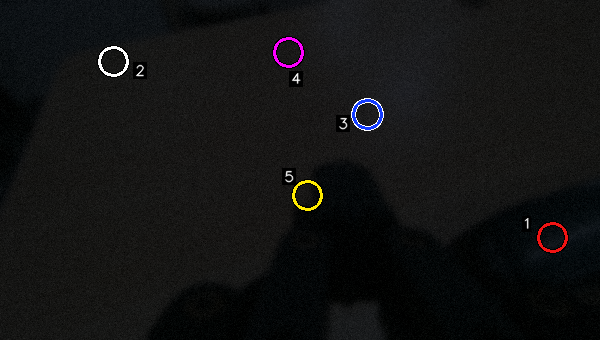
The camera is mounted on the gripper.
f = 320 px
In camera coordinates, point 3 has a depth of 0.299m.
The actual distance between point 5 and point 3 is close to 0.108m.
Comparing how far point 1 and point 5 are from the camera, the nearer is point 1.
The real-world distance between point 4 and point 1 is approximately 0.329m.
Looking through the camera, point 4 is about 0.383m away.
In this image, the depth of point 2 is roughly 0.402m.
